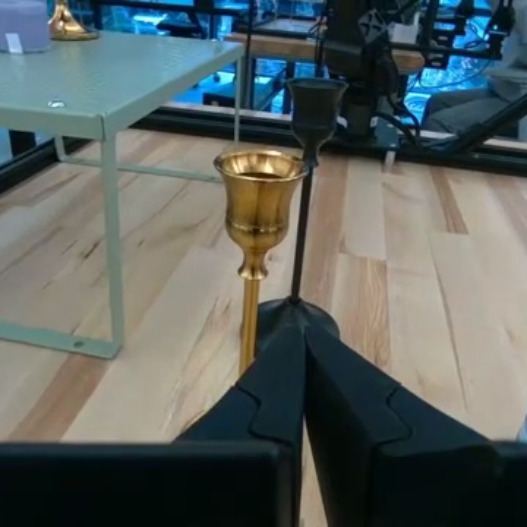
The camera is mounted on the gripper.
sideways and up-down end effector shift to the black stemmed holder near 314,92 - Right: 1.7 centimeters, up: 5.7 centimeters
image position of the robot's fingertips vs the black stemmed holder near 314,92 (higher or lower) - Lower
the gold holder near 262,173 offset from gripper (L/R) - Left: 1.0 centimeters
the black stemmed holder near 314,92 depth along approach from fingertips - 17.1 centimeters
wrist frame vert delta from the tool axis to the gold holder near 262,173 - Up: 2.8 centimeters
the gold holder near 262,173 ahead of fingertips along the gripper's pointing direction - 8.1 centimeters
